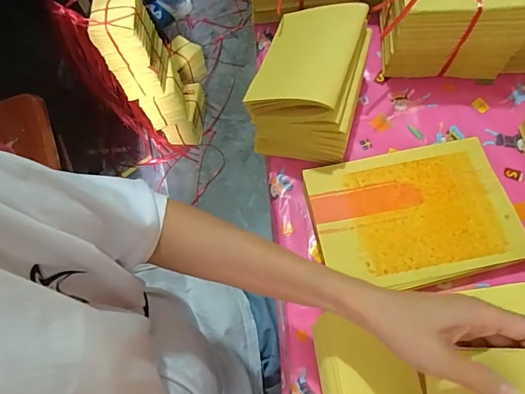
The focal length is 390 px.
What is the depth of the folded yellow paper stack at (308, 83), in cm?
50.6
